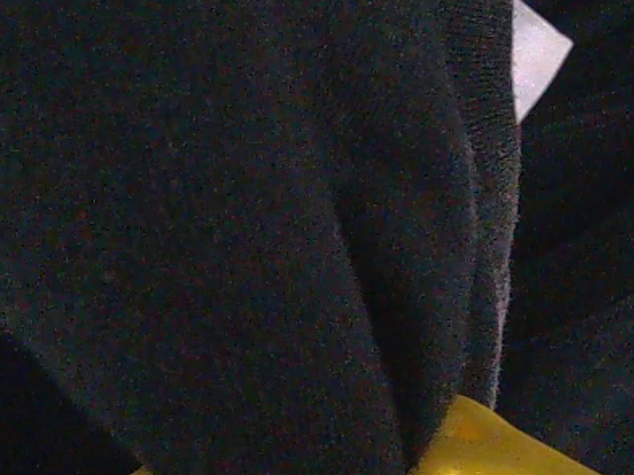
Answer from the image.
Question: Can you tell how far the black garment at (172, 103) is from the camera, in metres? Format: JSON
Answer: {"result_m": 0.061}

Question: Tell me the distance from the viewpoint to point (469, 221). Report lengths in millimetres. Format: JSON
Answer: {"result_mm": 81}

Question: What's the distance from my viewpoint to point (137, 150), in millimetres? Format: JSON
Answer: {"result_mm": 60}

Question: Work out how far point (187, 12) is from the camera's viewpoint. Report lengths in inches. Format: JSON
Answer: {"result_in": 2.5}

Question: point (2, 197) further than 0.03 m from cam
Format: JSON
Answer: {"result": true}

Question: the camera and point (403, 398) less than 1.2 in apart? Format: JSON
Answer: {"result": false}

